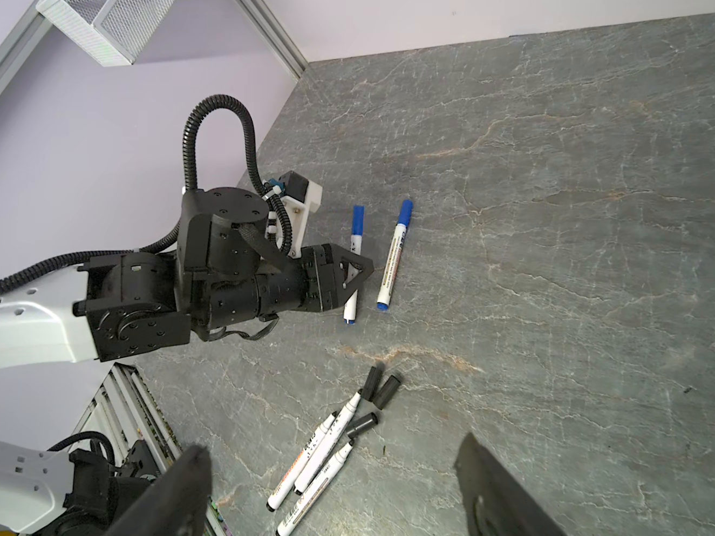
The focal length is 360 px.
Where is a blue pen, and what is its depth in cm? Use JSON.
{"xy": [406, 206], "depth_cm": 46.8}
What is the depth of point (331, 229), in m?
0.547
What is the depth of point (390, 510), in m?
0.344
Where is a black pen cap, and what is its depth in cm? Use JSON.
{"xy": [388, 390], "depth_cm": 38.4}
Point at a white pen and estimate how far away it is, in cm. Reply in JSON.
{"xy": [298, 467], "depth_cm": 40.6}
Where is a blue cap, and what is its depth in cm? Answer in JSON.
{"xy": [359, 208], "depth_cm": 50.9}
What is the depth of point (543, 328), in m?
0.333
